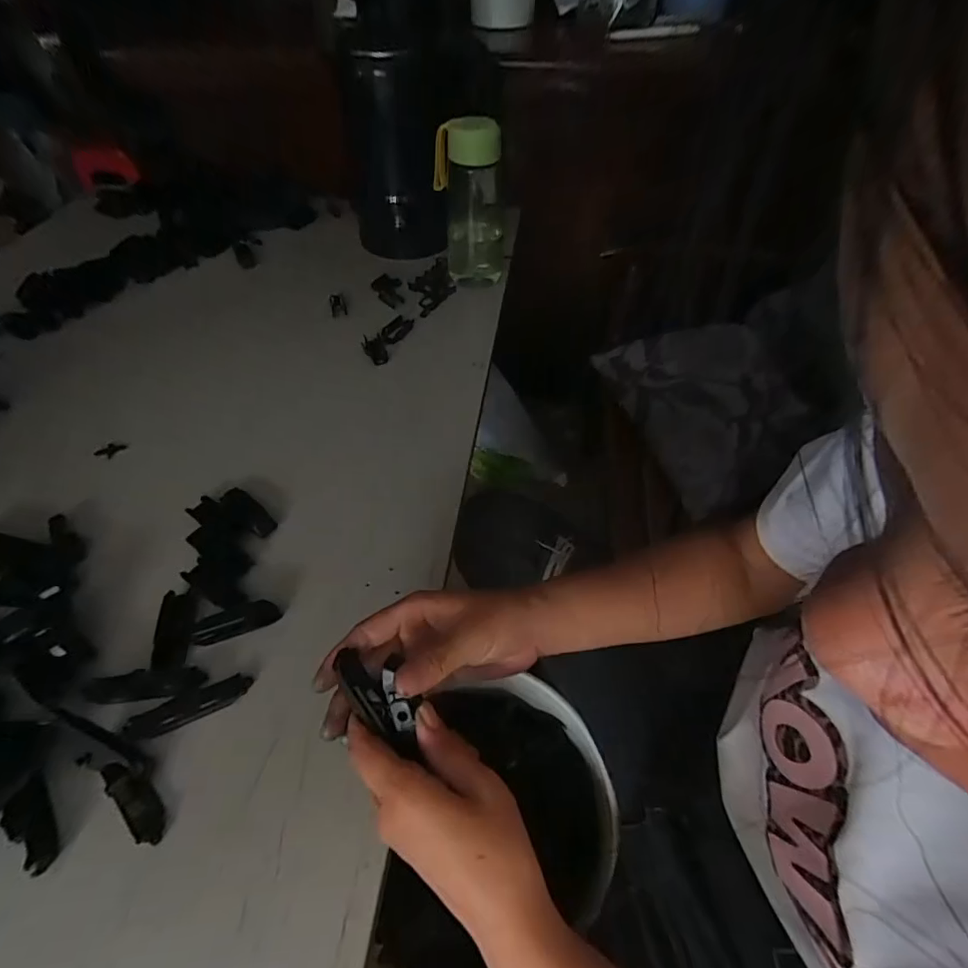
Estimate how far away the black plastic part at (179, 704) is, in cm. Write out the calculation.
Endpoints: (123, 736), (253, 679)
Physical size ≈ 10.1 cm
Size in pixels = √((253 - 123)² + (736 - 679)²) = 142 px
Focal length ≈ 510 px
Depth = focal length × physical size / size in pixels = 510 × 10.1 / 142 = 36.3 cm
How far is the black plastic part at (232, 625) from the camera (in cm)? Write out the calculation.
Endpoints: (192, 636), (279, 607)
Physical size ≈ 7.1 cm
Size in pixels = √((279 - 192)² + (636 - 607)²) = 92 px
Depth = focal length × physical size / size in pixels = 510 × 7.1 / 92 = 39.4 cm
